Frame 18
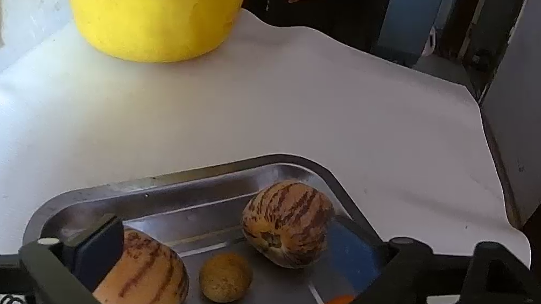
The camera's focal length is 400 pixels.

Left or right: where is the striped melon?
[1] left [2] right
[1] left
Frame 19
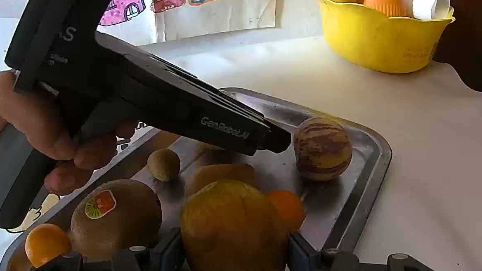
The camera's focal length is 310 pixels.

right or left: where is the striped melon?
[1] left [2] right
[2] right
